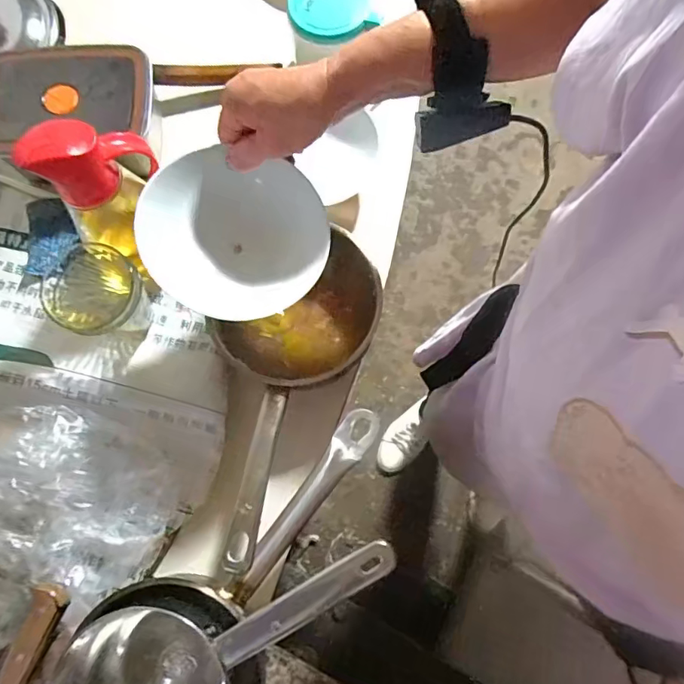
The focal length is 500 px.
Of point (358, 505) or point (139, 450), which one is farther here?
point (358, 505)

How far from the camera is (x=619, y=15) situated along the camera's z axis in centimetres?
22.5

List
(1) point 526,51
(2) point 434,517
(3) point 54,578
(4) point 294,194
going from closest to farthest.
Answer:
(1) point 526,51
(4) point 294,194
(3) point 54,578
(2) point 434,517

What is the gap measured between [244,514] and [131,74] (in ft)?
1.57

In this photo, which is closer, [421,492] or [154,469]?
[154,469]

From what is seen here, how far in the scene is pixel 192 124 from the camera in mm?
631

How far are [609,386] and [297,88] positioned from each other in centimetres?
28.6

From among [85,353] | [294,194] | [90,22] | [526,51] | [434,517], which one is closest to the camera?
[526,51]

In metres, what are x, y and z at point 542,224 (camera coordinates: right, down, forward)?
(0.536, -0.316, 1.330)

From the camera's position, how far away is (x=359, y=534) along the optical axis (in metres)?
1.18

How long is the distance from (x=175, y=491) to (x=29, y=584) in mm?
150

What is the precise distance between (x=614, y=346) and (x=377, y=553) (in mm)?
274

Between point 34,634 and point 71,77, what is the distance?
21.66 inches

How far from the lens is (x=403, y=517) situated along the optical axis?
1190 mm

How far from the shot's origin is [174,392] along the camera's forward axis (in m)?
0.49

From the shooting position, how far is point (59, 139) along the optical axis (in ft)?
1.26

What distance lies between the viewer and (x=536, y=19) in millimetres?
323

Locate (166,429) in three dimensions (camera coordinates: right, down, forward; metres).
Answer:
(-0.173, 0.086, 0.491)

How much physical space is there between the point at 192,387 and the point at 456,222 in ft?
3.50

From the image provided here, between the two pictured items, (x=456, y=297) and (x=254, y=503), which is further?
(x=456, y=297)

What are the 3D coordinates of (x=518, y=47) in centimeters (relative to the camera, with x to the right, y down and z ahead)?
(12.1, -20.1, 33.9)

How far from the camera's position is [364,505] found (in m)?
1.19

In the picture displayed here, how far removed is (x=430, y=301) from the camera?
4.415 feet
